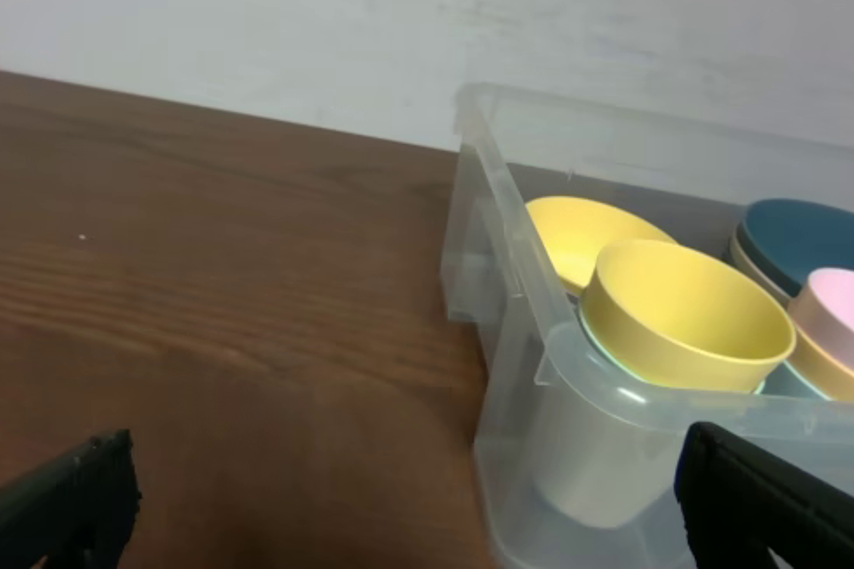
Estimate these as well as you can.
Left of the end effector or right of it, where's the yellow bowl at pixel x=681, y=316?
It's right for the yellow bowl at pixel x=681, y=316.
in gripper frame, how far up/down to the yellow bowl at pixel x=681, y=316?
Move 57 mm down.
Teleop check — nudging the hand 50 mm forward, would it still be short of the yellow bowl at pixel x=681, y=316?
Yes
